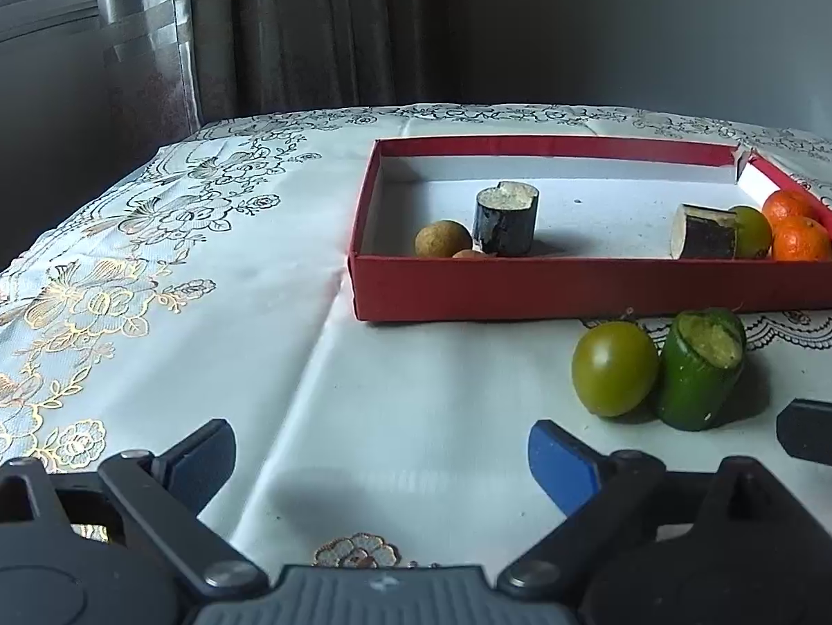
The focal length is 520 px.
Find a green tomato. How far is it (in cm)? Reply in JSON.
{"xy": [614, 366], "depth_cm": 16.6}
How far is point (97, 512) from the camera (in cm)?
8.5
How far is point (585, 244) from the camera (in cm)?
28.5
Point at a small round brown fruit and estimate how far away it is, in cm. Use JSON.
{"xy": [441, 238], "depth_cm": 25.1}
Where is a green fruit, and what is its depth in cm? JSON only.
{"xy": [752, 229], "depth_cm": 24.6}
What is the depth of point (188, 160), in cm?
50.6
